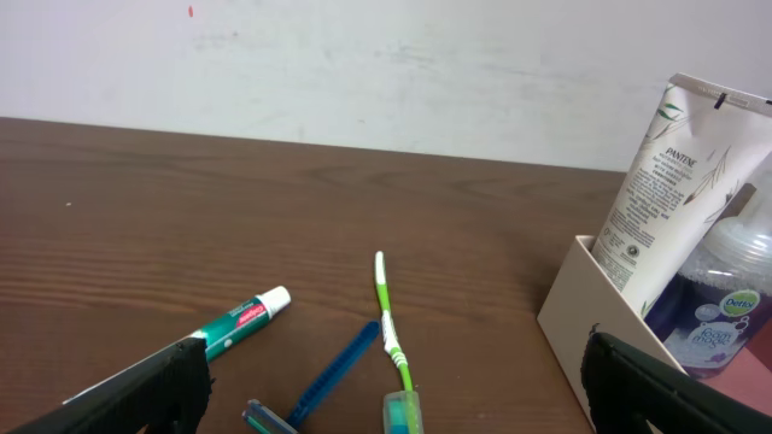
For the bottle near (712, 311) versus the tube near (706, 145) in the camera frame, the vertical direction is down.
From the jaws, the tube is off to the right as seen in the photo.
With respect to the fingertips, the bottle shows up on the right side of the frame.
